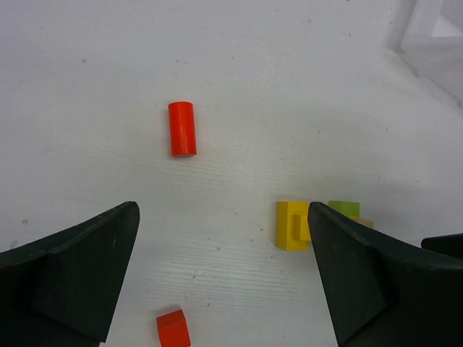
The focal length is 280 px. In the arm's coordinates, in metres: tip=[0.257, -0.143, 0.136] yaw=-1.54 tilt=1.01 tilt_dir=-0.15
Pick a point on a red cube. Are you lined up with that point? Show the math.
Red cube: at (174, 329)
Where the gripper would land, going straight down: (187, 219)
Gap right in the image ≈ -0.011 m
Gap up in the image ≈ -0.097 m
Image right, in the arm's axes = (cos(yaw), sin(yaw)) = (cos(-1.54), sin(-1.54)) = (0.031, -1.000)
Image up, in the arm's axes = (-sin(yaw), cos(yaw)) = (1.000, 0.031)
Move = gap right · image right + gap up · image up = -0.011 · (0.031, -1.000) + (-0.097) · (1.000, 0.031) = (-0.097, 0.008) m
Target = tip + move = (0.257, -0.143) + (-0.097, 0.008) = (0.160, -0.135) m
Distance to move = √((-0.097)² + 0.008²) = 0.097 m
Lined up (within 0.02 m)? 0.097 ≥ 0.02, so no
